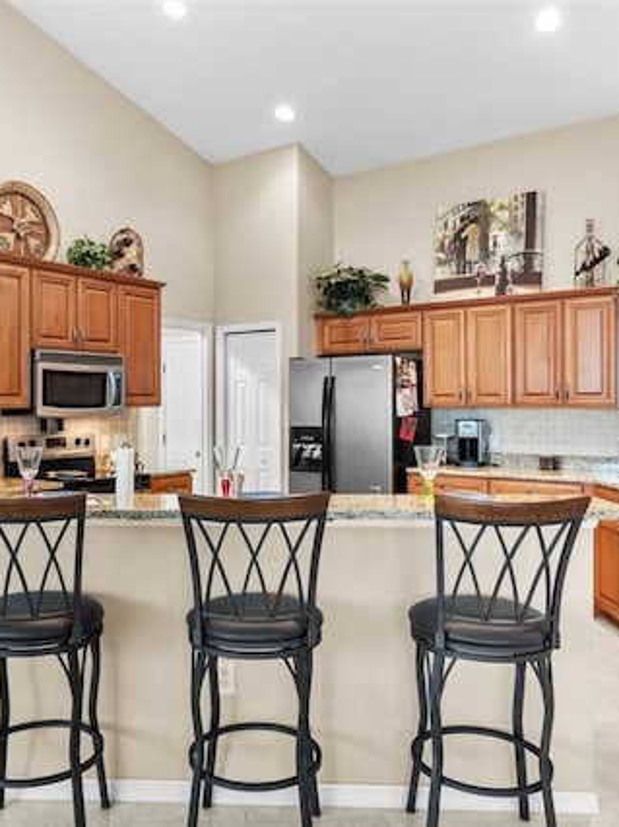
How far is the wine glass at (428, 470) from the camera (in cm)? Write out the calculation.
Opposite edges: (430, 444), (430, 503)
Physical size ~ 22.0 cm
Size in pixels = 503 - 444 = 59 px
Focal length ~ 680 px
Depth = focal length * physical size / size in pixels = 680 * 22.0 / 59 = 253.6 cm
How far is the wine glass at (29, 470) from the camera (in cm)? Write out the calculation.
Opposite edges: (28, 444), (28, 496)
Physical size ~ 19.7 cm
Size in pixels = 496 - 444 = 52 px
Depth = focal length * physical size / size in pixels = 680 * 19.7 / 52 = 257.6 cm
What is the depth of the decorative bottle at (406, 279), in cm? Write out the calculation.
Opposite edges: (405, 258), (405, 305)
Physical size ~ 39.7 cm
Size in pixels = 305 - 258 = 47 px
Depth = focal length * physical size / size in pixels = 680 * 39.7 / 47 = 574.4 cm
